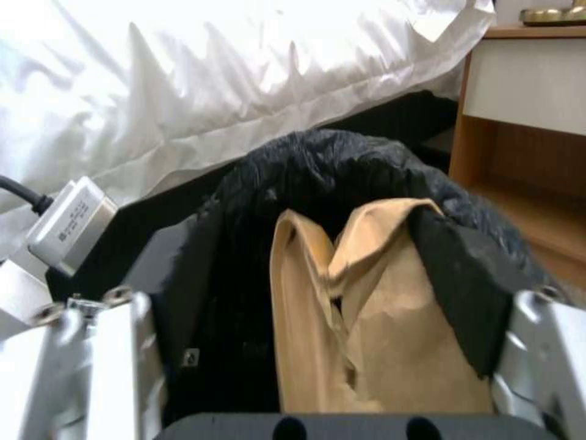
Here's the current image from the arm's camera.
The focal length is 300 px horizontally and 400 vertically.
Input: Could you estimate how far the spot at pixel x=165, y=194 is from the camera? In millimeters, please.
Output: 465
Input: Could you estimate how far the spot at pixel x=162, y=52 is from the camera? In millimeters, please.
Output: 387
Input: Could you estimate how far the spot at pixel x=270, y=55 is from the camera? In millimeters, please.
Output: 480
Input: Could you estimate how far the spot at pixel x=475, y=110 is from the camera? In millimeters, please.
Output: 816
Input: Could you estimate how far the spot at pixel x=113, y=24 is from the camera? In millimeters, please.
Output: 355
